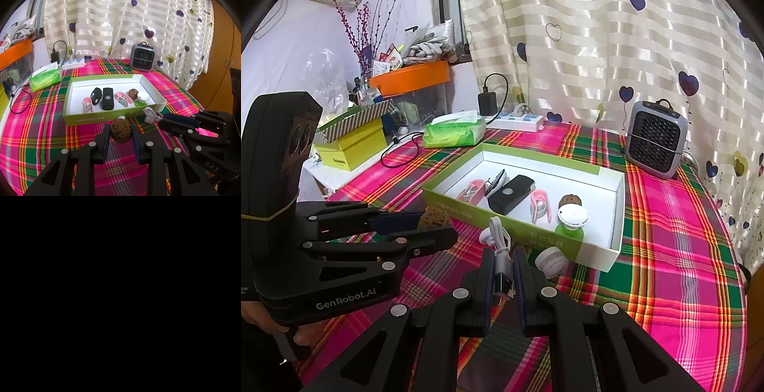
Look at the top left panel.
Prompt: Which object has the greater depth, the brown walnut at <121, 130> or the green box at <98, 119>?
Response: The green box.

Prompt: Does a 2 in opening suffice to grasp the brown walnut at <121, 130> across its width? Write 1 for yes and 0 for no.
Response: 1

